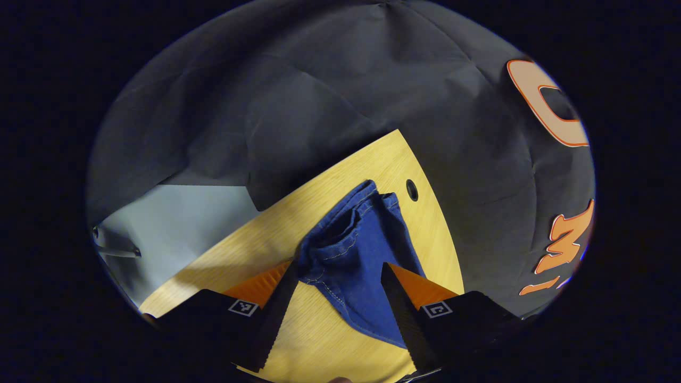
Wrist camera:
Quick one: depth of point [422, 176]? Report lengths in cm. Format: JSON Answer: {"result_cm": 45.0}
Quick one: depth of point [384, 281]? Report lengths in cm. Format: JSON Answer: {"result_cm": 13.6}
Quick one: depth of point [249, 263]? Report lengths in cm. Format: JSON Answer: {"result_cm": 12.6}
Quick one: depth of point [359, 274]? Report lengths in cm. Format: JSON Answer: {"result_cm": 18.1}
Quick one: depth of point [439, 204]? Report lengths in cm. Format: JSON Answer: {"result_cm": 48.8}
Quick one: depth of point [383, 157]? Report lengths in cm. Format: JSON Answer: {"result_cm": 33.1}
